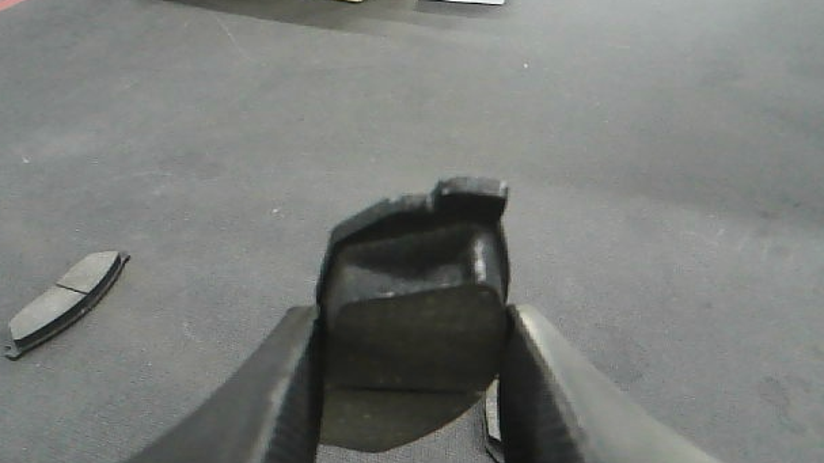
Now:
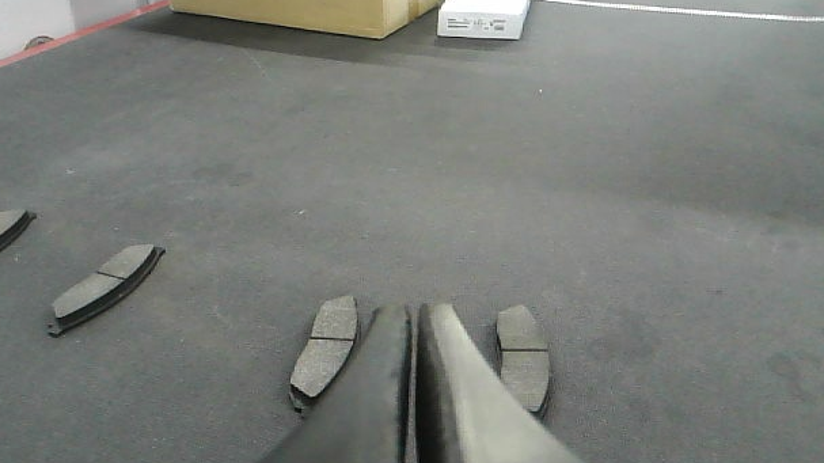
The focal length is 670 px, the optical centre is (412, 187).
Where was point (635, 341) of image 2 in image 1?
[623, 363]
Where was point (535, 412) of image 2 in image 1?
hidden
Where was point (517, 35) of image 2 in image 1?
[502, 0]
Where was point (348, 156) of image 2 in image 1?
[324, 143]
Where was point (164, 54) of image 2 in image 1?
[127, 18]
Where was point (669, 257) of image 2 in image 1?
[658, 264]
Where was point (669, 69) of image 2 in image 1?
[659, 42]
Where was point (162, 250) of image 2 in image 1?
[126, 257]
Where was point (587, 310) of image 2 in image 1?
[573, 326]
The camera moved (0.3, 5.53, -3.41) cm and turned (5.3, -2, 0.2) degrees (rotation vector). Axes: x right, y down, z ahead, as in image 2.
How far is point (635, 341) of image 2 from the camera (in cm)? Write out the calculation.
Match in image 1: (623, 363)
Lens distortion: small
Without the rotation = (623, 363) rotated by (-5.3, 2, -0.2) degrees = (656, 433)
Parallax in y = 433 - 341 = 92 px
Pixels from centre = 433 - 187 = 246 px
Depth = (focal length * move down - pixels from centre * move ahead) / parallax = (670 * 5.53 - 246 * (-3.41)) / 92 = (3705.1 - (-838.86)) / 92 = 4543.96 / 92 = 49.4 cm
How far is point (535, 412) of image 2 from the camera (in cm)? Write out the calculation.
Match in image 1: hidden, so can't triangulate
Depth: about 42.4 cm
